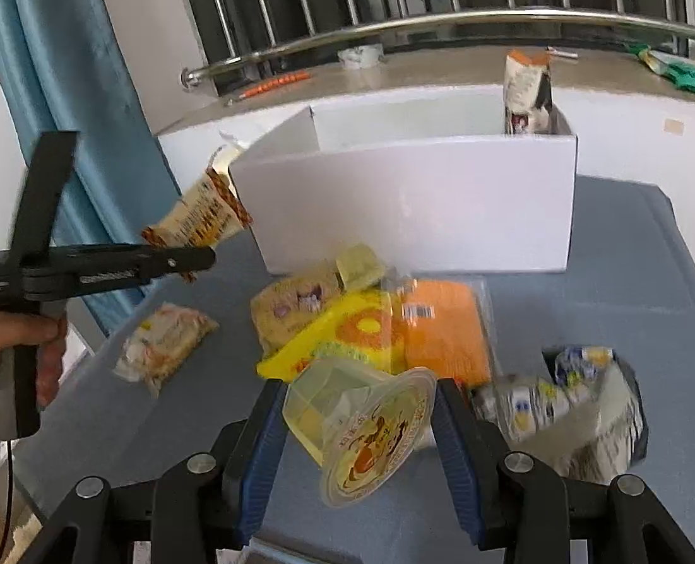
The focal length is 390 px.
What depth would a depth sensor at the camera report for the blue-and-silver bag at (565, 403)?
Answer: Roughly 154 millimetres.
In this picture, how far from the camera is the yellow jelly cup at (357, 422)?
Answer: Roughly 93 millimetres.
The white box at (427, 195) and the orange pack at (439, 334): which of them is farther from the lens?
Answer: The white box.
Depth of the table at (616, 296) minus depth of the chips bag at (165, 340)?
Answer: Roughly -58 millimetres.
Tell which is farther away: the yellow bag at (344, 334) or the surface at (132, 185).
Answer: The surface at (132, 185).
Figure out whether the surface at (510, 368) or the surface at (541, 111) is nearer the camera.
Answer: The surface at (510, 368).
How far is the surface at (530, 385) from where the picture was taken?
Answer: Roughly 173 millimetres.
